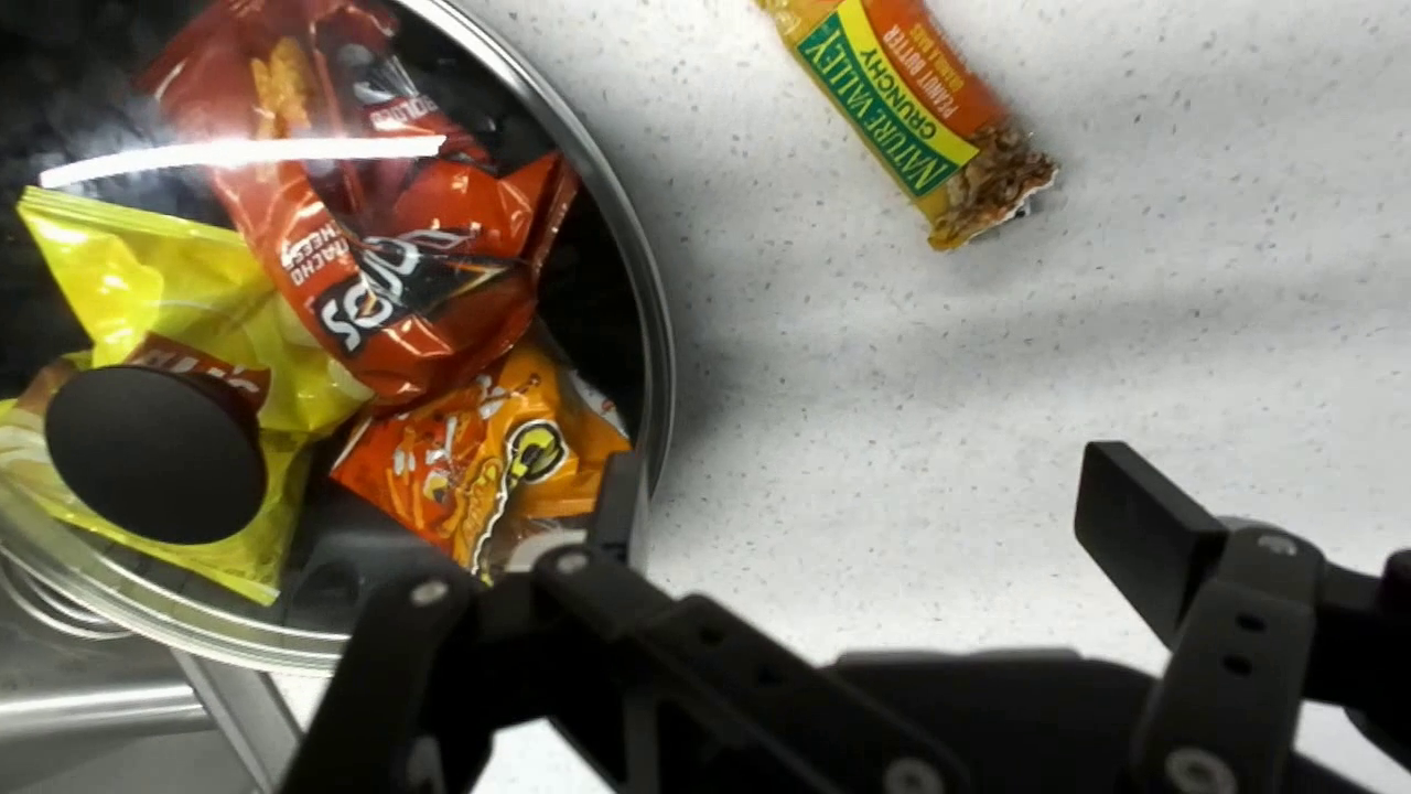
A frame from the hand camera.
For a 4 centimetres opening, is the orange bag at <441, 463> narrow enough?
no

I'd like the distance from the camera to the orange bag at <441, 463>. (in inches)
approx. 11.3 inches

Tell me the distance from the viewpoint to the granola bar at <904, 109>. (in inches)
approx. 10.2 inches

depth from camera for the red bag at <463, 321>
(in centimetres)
approx. 26.5 centimetres

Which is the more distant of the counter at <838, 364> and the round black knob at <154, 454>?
the counter

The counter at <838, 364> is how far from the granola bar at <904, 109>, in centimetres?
approx. 10.7 centimetres

